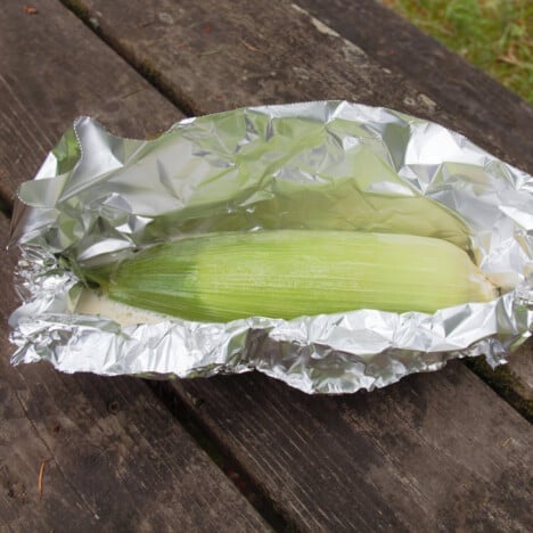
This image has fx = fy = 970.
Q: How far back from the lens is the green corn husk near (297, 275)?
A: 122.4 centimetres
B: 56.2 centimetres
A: B
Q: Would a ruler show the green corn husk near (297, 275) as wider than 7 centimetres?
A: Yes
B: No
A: B
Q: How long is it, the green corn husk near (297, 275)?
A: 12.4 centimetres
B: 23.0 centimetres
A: B
